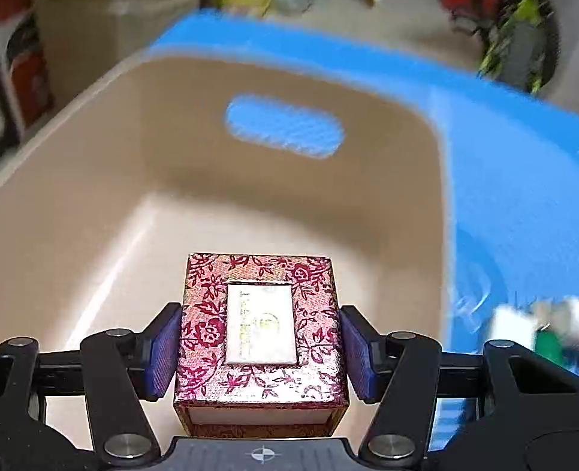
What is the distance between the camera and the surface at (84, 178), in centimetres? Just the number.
24.8
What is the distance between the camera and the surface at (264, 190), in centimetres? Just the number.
32.7
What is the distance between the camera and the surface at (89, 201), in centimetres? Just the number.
25.9
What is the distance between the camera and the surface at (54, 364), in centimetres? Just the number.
8.3
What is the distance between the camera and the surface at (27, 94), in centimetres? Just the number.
95.1
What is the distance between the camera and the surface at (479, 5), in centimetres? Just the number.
144.9
